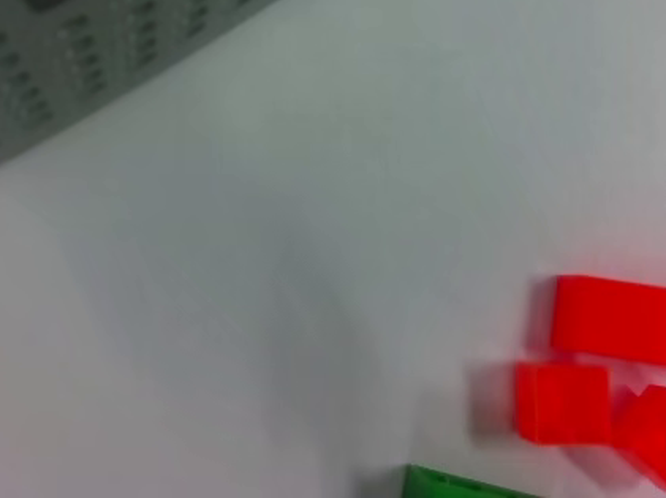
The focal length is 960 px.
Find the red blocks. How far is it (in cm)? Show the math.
Position in the image: (639, 324)
Edge pixels: (641, 362), (652, 285)
Size in pixels = √((652 - 641)² + (362 - 285)²) = 78 px
Actual size ≈ 1.5 cm
Distance from the camera = focal length · actual size / size in pixels = 960 · 1.5 / 78 = 18.5 cm
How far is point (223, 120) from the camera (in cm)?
20.9
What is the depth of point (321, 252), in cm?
20.7
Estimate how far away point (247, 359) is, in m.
0.201
